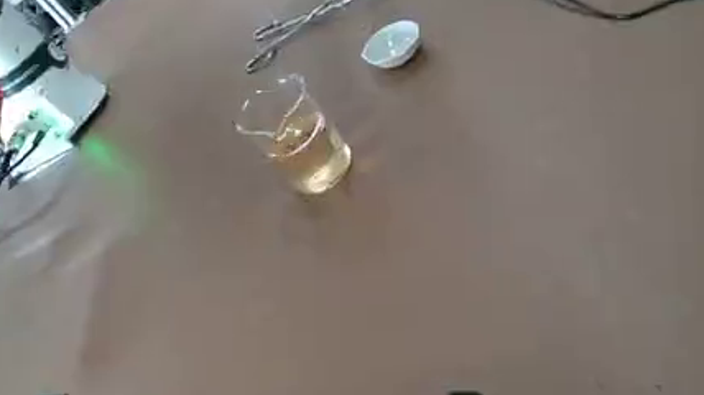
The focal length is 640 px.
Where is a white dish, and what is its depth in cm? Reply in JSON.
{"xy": [392, 46], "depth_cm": 69.9}
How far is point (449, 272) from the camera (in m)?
0.481
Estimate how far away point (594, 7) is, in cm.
58.6
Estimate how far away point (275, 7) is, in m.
1.008
